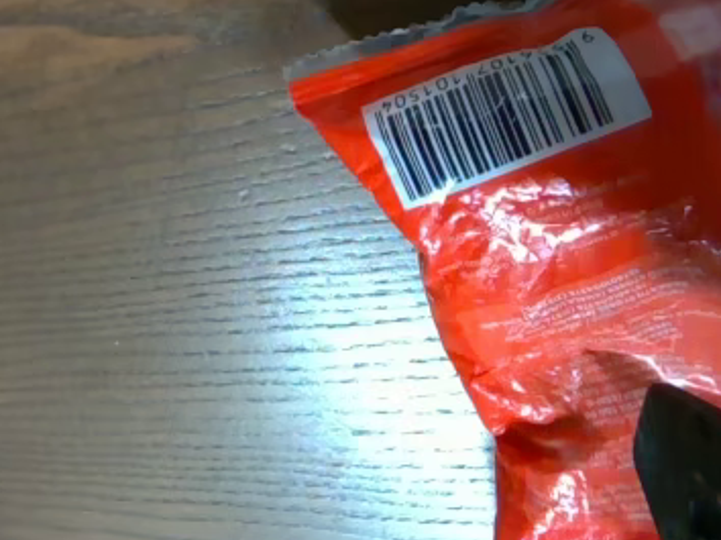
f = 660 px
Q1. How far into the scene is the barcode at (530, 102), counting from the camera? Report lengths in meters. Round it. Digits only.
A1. 0.11

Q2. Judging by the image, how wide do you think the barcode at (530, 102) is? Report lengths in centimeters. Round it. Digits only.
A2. 2

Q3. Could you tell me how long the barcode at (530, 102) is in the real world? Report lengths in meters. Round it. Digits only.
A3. 0.04

